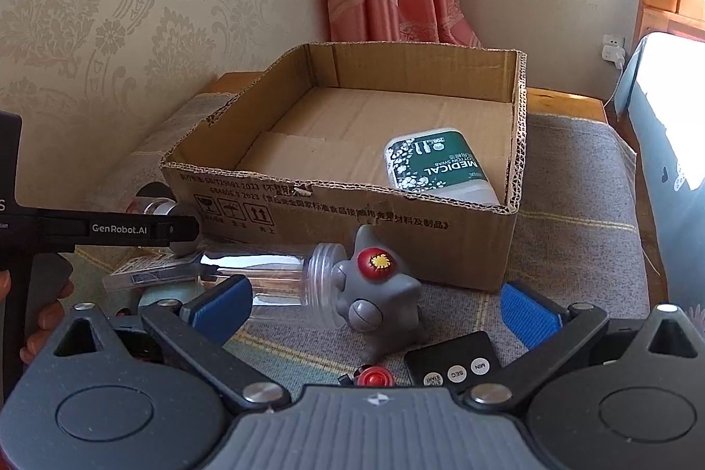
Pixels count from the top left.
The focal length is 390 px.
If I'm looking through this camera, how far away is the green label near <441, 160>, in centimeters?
26.1 centimeters.

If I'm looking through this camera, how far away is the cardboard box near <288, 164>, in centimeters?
34.5 centimeters.

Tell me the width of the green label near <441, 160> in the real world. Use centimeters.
5.9 centimeters or so.

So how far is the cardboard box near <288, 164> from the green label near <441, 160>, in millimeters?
Roughly 150 millimeters in a straight line.

